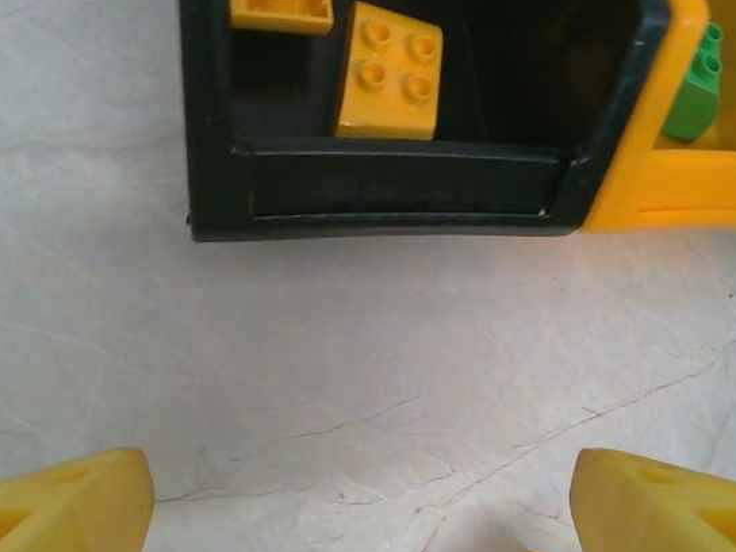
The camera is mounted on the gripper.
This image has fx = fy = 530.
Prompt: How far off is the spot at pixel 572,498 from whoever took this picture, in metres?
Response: 0.094 metres

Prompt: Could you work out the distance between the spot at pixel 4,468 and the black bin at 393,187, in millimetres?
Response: 126 millimetres

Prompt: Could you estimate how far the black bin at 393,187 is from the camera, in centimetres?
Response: 14.7 centimetres

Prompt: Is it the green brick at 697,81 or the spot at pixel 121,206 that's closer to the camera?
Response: The spot at pixel 121,206

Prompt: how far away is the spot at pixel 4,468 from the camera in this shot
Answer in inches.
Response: 5.3 inches

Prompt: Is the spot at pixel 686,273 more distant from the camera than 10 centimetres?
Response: Yes

